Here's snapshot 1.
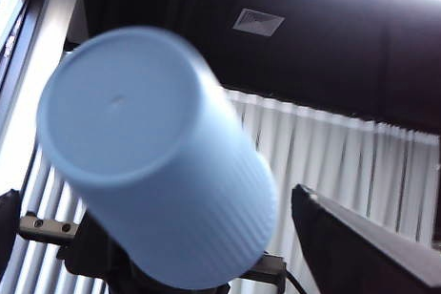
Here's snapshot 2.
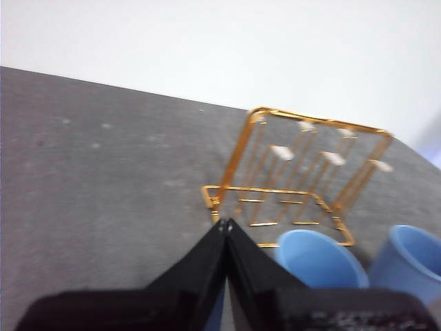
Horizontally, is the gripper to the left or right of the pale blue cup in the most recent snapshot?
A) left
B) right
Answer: A
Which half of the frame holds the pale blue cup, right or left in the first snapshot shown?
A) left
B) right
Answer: A
